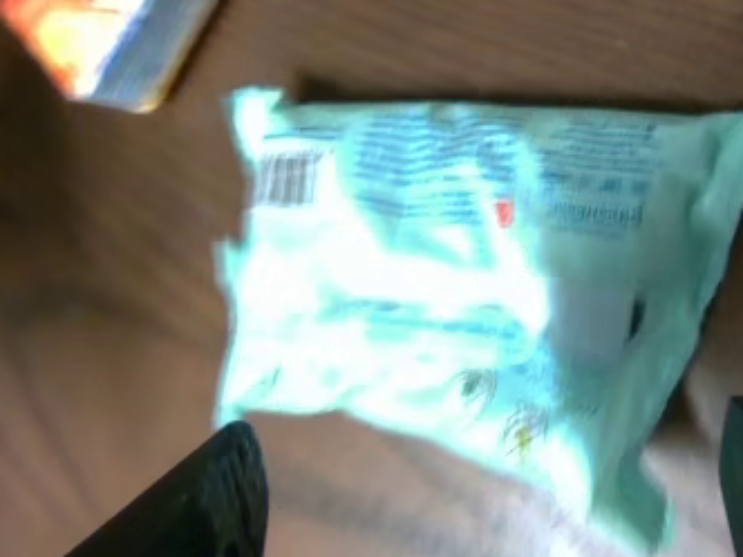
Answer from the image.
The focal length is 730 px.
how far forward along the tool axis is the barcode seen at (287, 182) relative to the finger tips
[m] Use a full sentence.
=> The gripper's remaining advance to be level with the barcode seen at (287, 182) is 0.079 m.
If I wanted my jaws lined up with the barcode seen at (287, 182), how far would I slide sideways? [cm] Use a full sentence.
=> The horizontal offset in the image from the tool tip to the barcode seen at (287, 182) is 4.2 cm left.
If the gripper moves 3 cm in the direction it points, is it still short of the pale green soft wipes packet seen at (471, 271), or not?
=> Yes
